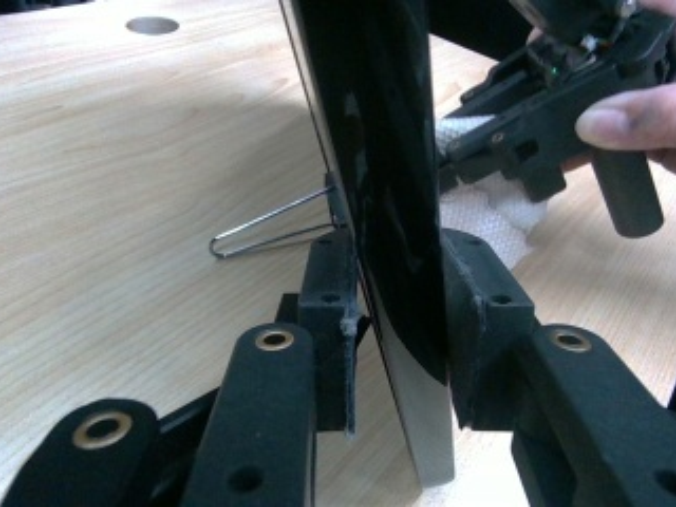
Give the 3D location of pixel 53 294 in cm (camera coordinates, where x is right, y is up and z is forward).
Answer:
(-13.3, -1.9, 21.8)

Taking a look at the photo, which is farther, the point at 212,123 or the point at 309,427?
the point at 212,123

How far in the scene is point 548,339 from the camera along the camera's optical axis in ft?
0.232

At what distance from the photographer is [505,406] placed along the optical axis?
0.263ft

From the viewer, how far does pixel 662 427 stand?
0.052 m

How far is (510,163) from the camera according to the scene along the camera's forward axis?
0.202 meters

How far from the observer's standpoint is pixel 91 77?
0.371 m

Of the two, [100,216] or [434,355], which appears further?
[100,216]

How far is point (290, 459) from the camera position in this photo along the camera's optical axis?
1.97 inches

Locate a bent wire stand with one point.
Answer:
(269, 229)

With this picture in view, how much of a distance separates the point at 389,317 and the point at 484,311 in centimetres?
2.1

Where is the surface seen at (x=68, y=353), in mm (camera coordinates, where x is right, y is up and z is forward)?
(-114, -43, 198)

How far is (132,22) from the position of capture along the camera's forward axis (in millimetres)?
459

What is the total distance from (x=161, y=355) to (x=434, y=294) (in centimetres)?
15.3

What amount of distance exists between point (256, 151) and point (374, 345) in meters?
0.171

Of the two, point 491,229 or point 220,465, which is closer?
point 220,465

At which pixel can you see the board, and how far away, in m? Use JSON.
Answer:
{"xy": [385, 191], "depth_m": 0.074}

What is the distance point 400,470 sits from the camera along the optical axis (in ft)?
0.574

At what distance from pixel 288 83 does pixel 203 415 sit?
37.1cm
